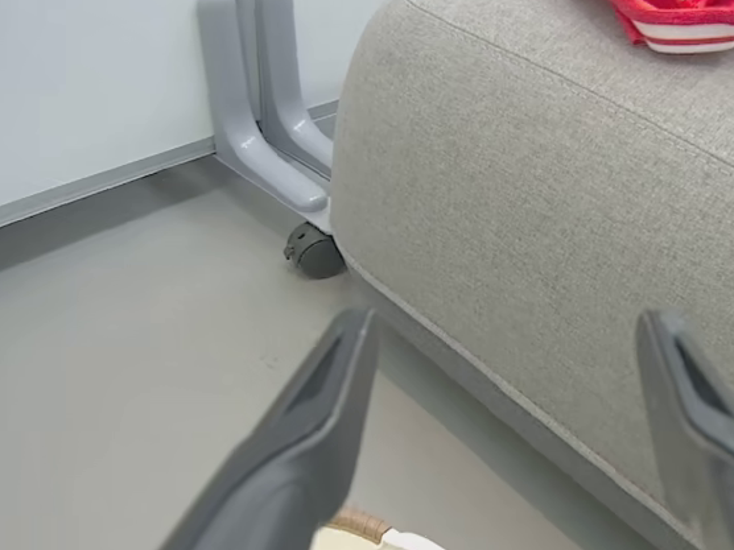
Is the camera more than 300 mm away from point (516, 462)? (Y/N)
Y
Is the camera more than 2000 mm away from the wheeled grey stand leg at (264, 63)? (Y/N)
N
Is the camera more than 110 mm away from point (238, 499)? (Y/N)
N
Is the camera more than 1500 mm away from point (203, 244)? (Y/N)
N
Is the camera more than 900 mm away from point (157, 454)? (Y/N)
N
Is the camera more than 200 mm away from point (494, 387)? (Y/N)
Y
